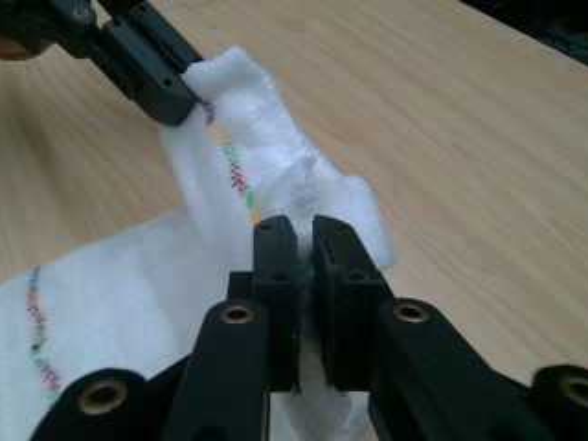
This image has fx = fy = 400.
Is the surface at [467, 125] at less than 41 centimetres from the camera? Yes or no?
yes
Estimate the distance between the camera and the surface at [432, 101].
I'd say 31.1 centimetres.
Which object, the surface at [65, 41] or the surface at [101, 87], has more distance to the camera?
The surface at [101, 87], it's more distant.
